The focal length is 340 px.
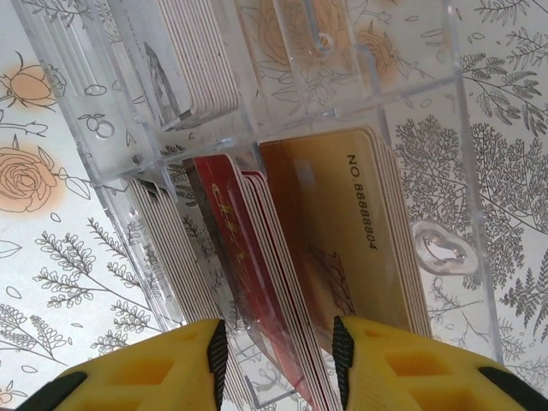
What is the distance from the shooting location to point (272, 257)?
0.092 meters

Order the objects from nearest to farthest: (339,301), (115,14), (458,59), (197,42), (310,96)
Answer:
(197,42), (339,301), (115,14), (310,96), (458,59)

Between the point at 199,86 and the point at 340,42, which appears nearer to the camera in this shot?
the point at 199,86

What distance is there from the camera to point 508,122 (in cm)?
21.1

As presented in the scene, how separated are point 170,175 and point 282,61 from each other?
7.7 centimetres

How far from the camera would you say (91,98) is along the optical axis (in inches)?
5.48

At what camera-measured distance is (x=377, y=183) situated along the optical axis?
75 millimetres

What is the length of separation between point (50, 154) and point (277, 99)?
10.3 cm

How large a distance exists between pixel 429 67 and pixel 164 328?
0.200 m

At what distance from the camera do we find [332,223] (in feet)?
0.309

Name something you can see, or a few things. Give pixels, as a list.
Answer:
- clear tray (469, 172)

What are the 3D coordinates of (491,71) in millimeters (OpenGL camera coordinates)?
(131, 81, -201)

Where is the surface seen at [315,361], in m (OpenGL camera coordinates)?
(0.012, -0.048, -0.101)

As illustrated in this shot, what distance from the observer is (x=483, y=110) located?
0.203 metres

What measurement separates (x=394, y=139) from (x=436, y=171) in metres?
0.036

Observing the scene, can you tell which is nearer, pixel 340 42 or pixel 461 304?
pixel 340 42

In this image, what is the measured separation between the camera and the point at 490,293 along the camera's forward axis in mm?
232

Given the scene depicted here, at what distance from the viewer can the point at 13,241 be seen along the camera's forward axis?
0.457ft
